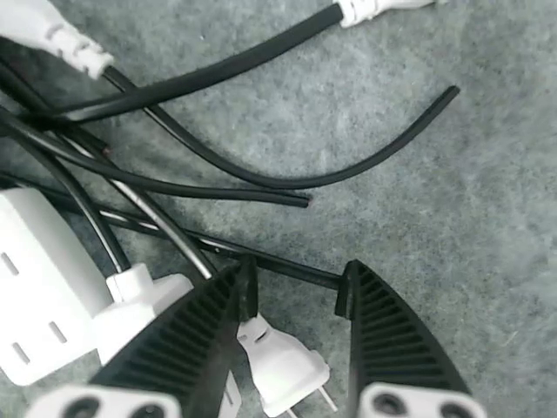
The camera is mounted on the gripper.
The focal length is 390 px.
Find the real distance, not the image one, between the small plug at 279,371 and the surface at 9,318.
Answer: 76 millimeters.
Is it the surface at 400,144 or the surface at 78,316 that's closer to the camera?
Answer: The surface at 78,316.
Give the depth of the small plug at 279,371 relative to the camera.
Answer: 119 millimeters.
